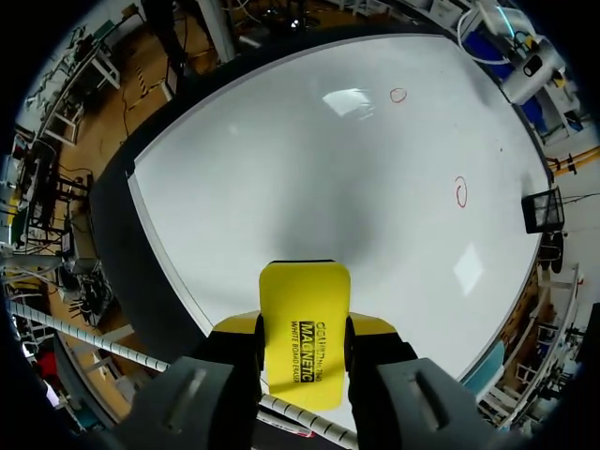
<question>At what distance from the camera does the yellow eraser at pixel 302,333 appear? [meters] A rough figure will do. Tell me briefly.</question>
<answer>I'd estimate 0.09m.</answer>
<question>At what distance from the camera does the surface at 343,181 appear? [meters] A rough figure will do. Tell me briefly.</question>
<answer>I'd estimate 0.20m.</answer>
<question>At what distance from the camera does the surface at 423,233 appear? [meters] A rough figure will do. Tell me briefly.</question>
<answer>I'd estimate 0.20m.</answer>
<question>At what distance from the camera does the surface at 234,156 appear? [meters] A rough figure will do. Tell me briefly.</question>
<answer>I'd estimate 0.20m.</answer>
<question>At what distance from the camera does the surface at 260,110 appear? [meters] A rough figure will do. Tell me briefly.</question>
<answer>I'd estimate 0.20m.</answer>
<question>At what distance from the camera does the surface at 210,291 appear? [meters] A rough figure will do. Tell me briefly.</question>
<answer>I'd estimate 0.19m.</answer>
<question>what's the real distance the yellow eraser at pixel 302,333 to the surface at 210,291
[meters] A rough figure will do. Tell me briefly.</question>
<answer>~0.14m</answer>
